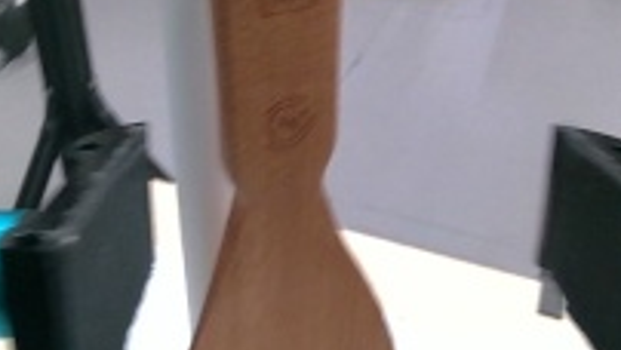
What's the camera depth reading for point [435, 219]?
[a] 1.60 m
[b] 7.05 m
[c] 3.36 m
[d] 14.82 m
a
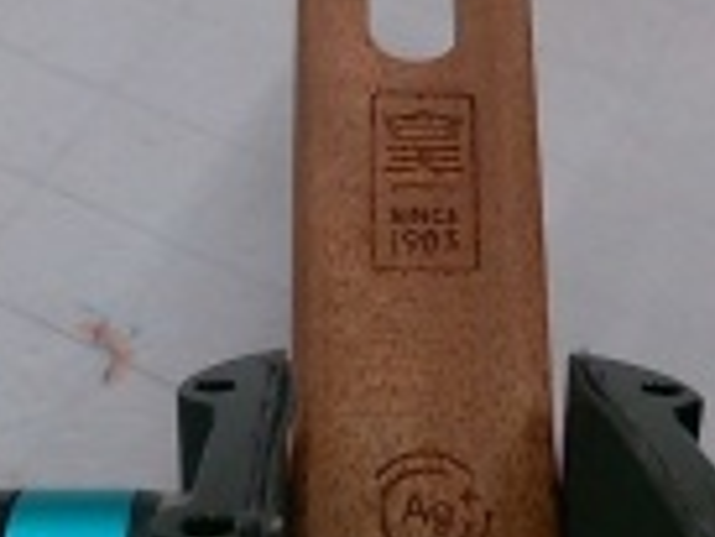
What's the camera depth reading for point [315, 28]?
[a] 0.19 m
[b] 0.11 m
b
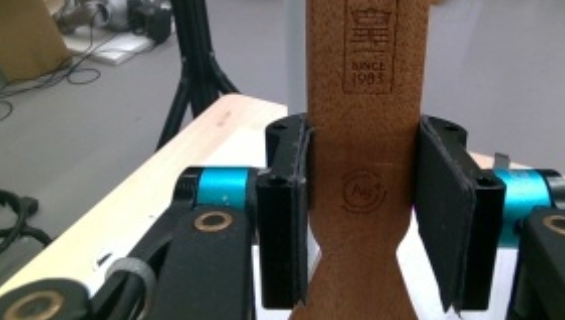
What's the camera depth reading for point [63, 198]?
[a] 0.27 m
[b] 1.48 m
[c] 0.48 m
[d] 0.84 m
b
